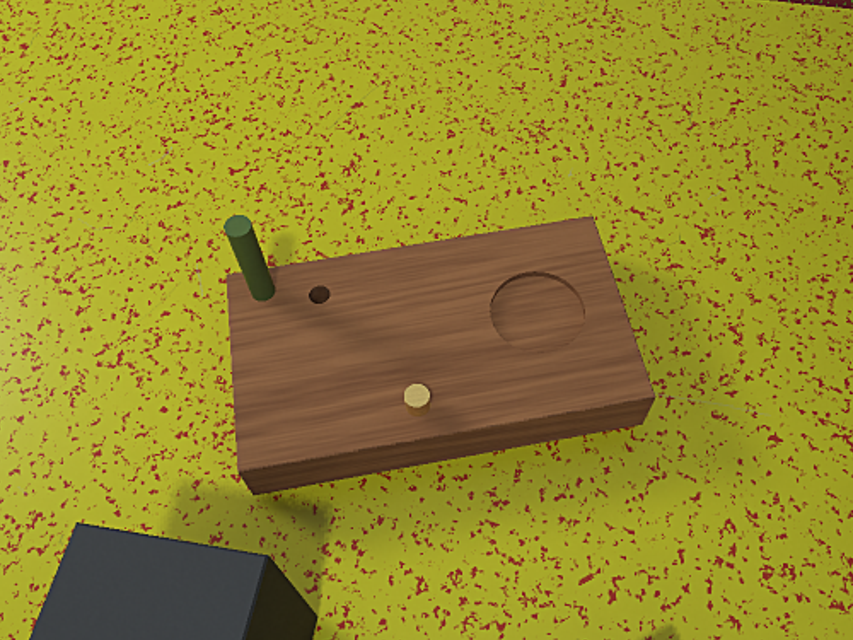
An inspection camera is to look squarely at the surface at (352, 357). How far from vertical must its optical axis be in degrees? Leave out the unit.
0

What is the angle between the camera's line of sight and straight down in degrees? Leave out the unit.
31

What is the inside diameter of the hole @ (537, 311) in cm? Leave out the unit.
4.1

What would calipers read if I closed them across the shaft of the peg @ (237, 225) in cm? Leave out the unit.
1.1

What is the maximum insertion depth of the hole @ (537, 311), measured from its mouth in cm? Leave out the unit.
0.3

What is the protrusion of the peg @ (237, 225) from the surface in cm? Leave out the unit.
4.7

